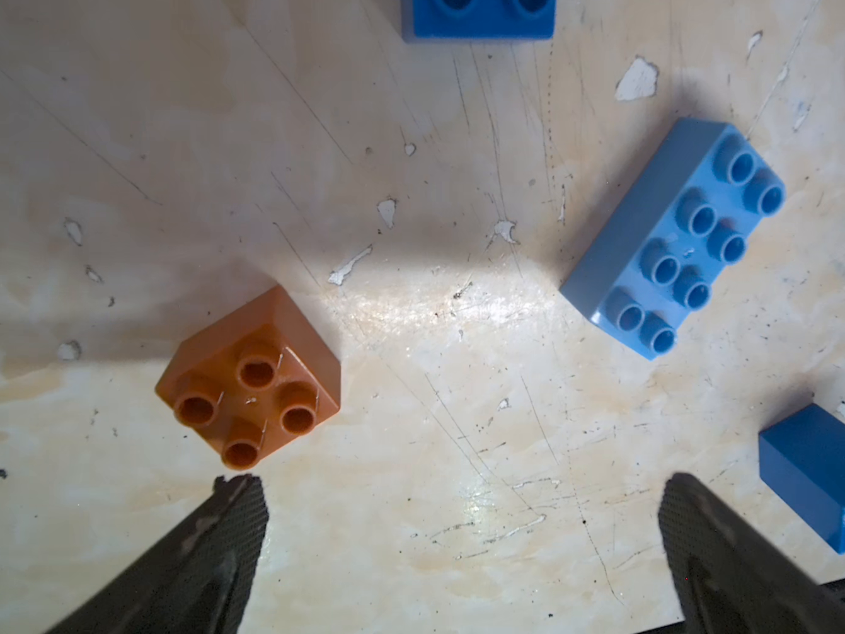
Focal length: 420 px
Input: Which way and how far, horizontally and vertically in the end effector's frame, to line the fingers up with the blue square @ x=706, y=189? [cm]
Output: Move the gripper 6.9 centimetres right and 5.2 centimetres up.
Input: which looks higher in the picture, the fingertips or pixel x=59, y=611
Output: In the picture, the fingertips appear higher than pixel x=59, y=611.
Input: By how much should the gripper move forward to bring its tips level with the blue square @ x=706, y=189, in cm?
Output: The blue square @ x=706, y=189 is 5.1 centimetres ahead.
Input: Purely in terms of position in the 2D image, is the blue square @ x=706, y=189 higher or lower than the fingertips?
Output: The blue square @ x=706, y=189 is higher in the 2D image.
